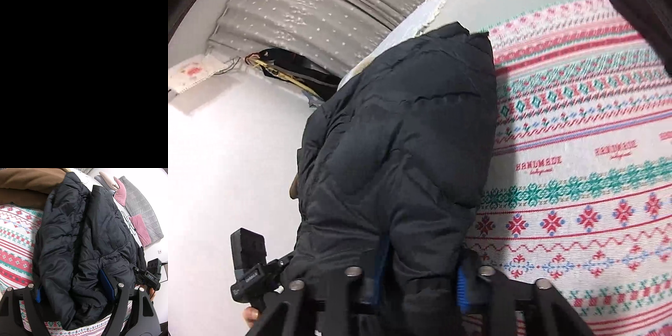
camera-to-pixel <138, 230> distance (cm): 120.2
pixel <117, 289> vs pixel <39, 217> closest: pixel <117, 289>
lens-to-pixel <29, 247> distance (cm): 12.5
pixel <125, 206> distance from viewpoint (cm): 137.2
far object pixel <28, 252> vs pixel <136, 228>: pixel <136, 228>
